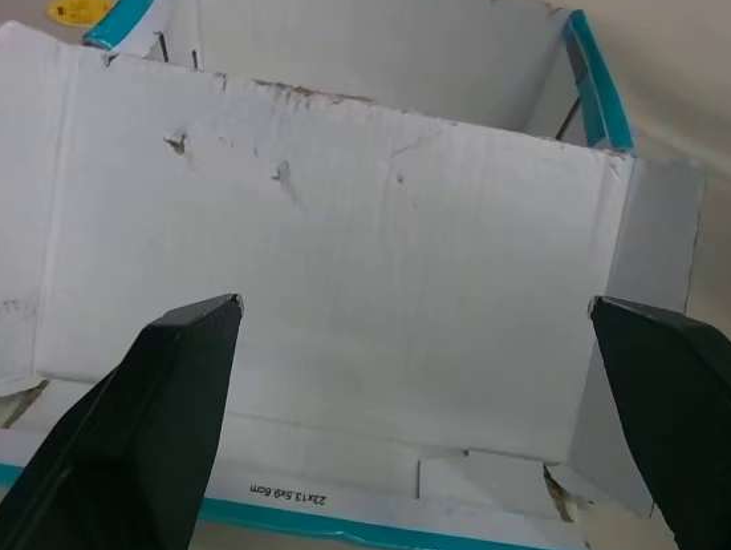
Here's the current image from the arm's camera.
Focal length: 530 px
Which is the more faraway one, point (446, 351) or point (426, 27)? Return JSON.
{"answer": "point (426, 27)"}
What's the range from the camera to point (89, 178)? Give it in cm. Round it. Return JSON.
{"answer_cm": 19}
Measure point (426, 27) to point (721, 393), straight line. Give it in cm. Round it. Return JSON.
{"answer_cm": 29}
Give me the range from the camera to point (228, 121). Give it in cm. Round it. Return JSON.
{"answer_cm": 19}
Which is at less depth: point (447, 334) or point (721, 393)? Return JSON.
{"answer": "point (721, 393)"}
How far away from the viewer does point (118, 13) sit? Give it in cm. Round it. Return JSON.
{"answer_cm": 21}
